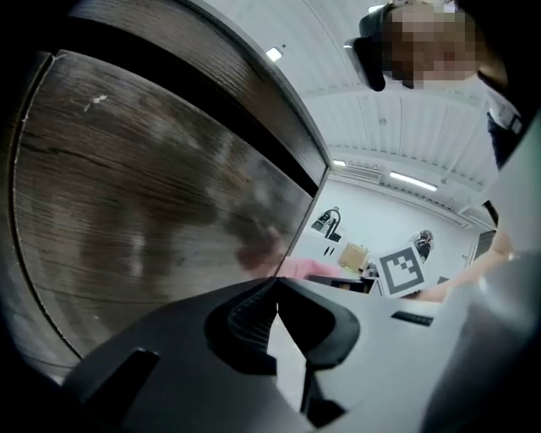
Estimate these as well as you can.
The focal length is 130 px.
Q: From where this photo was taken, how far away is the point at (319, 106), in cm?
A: Depth: 210.0 centimetres.
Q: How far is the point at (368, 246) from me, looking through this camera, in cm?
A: The depth is 321.4 centimetres.
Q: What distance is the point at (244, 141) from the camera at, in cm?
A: Maybe 11.2 centimetres.
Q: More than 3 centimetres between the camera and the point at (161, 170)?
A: yes
